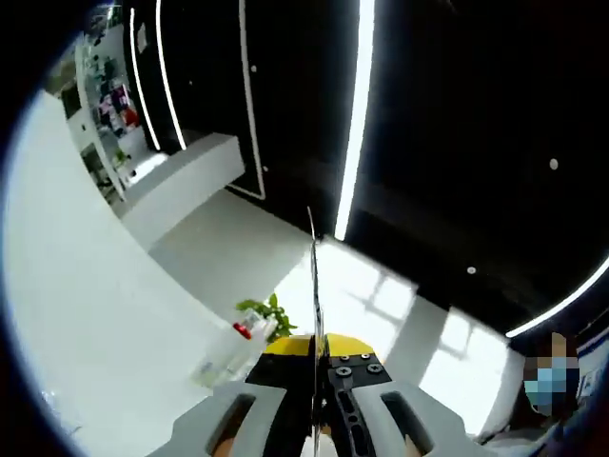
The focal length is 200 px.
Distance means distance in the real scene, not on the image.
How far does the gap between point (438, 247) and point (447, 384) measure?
1.928m

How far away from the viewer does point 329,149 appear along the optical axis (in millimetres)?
2232

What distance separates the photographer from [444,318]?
2.373 m

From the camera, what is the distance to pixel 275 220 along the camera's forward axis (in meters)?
3.359

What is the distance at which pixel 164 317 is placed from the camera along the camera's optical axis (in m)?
0.346

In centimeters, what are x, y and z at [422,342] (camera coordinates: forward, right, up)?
(218.6, 146.4, -137.2)

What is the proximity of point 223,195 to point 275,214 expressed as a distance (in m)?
1.289

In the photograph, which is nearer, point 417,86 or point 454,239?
point 417,86

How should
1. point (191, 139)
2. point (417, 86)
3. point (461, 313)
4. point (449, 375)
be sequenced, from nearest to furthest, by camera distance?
point (417, 86), point (449, 375), point (461, 313), point (191, 139)

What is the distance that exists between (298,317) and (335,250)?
1.170 metres

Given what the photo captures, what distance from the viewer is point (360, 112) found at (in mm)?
1448

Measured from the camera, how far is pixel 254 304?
1.051m

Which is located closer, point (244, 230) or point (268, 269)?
point (268, 269)

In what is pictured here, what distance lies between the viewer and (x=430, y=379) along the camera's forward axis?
183.5 cm

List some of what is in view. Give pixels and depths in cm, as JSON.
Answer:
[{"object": "red collar", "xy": [243, 330], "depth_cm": 29.8}]

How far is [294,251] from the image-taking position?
299.5cm

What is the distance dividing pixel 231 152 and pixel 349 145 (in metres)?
1.901

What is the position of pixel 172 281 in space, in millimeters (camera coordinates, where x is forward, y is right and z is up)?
(894, -778, -224)
